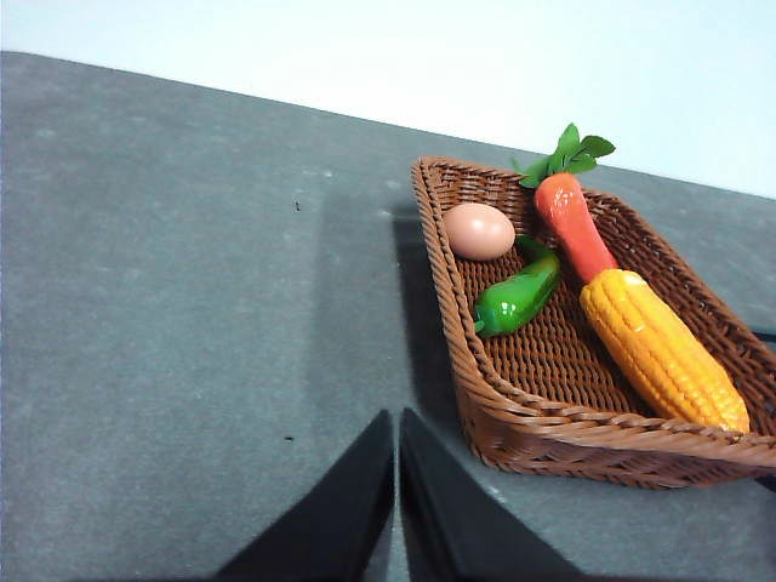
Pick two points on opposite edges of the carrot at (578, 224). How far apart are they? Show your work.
True size ≈ 3.0 cm
Opposite edges: (556, 236), (592, 218)
Size in pixels = sqrt((592 - 556)^2 + (236 - 218)^2) = 40 px
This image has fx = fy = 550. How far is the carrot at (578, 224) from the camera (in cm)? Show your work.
Distance = focal length * true size / size in pixels = 550 * 3.0 / 40 = 41.2 cm
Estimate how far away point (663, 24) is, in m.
0.691
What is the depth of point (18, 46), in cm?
60.2
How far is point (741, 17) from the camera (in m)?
0.698
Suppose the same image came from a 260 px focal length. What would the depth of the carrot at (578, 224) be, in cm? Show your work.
Distance = focal length * true size / size in pixels = 260 * 3.0 / 40 = 19.5 cm
